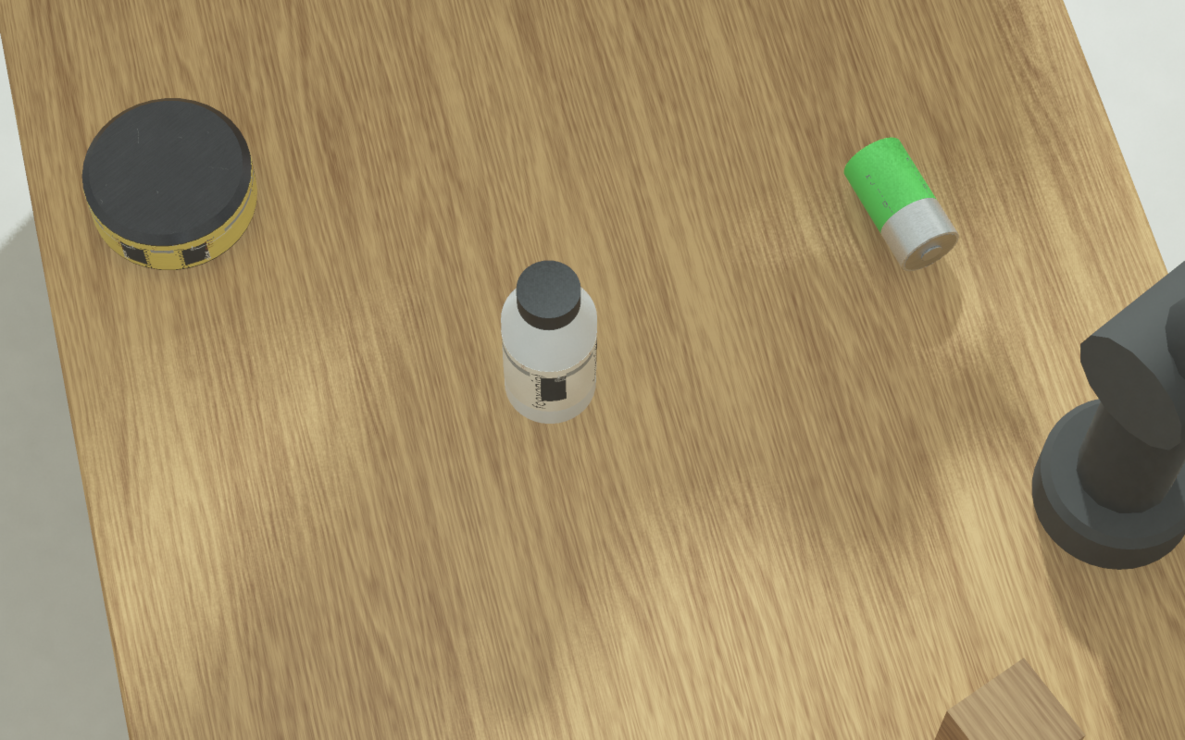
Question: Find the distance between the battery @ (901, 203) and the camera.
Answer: approx. 1.31 m

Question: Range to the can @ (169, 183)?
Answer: approx. 1.31 m

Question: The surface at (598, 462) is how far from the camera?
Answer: approx. 1.29 m

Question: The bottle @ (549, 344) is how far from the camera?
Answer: approx. 1.22 m

